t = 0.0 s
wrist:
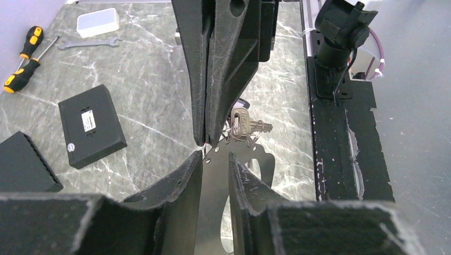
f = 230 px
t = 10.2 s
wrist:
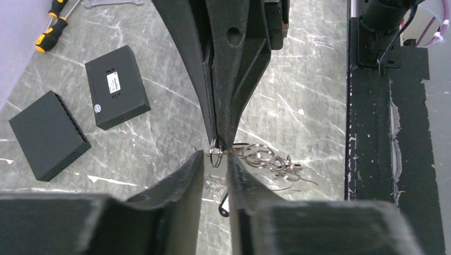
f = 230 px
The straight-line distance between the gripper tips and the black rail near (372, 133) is 324 mm.
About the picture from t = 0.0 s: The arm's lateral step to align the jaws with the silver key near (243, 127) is 19 mm right.
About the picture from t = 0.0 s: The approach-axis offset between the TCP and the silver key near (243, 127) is 24 mm.
